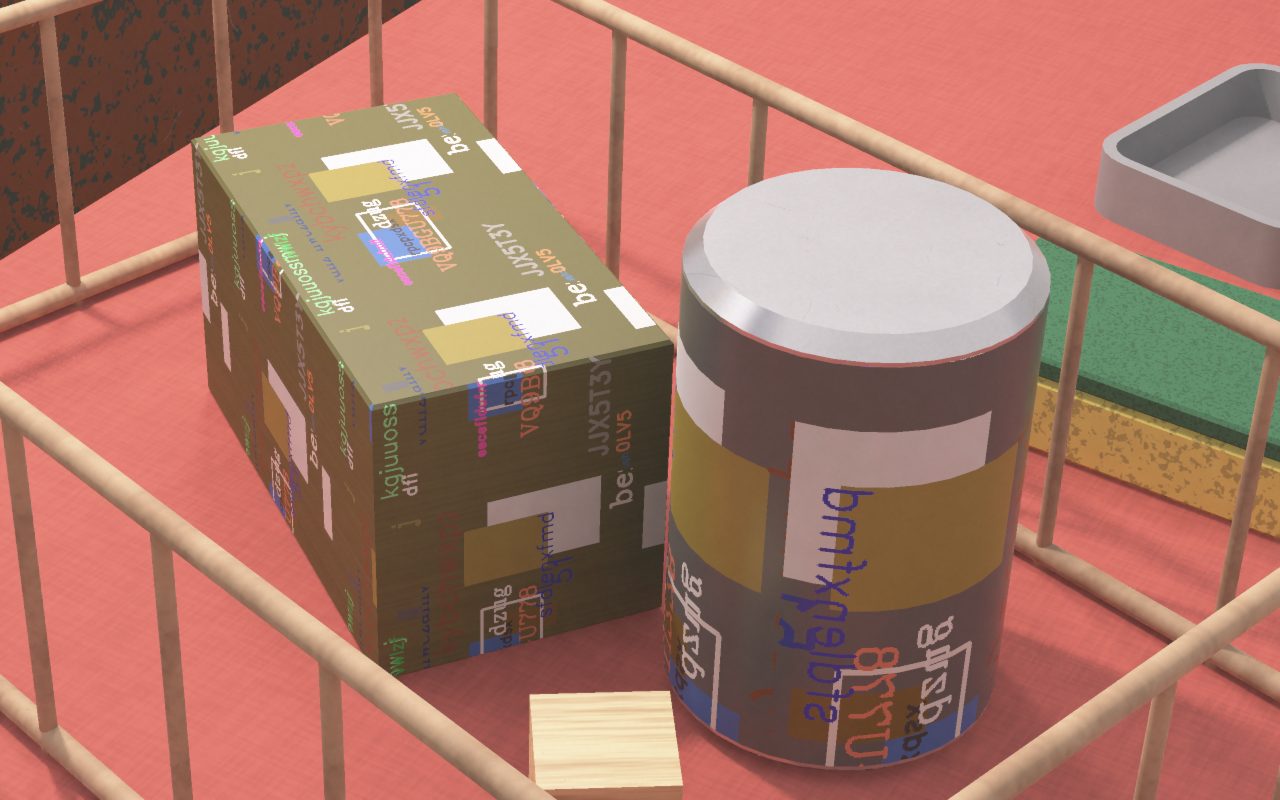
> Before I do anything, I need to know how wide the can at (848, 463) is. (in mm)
72 millimetres
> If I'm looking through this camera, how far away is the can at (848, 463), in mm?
501 millimetres
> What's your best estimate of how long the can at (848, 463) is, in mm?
126 millimetres
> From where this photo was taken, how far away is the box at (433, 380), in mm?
538 millimetres
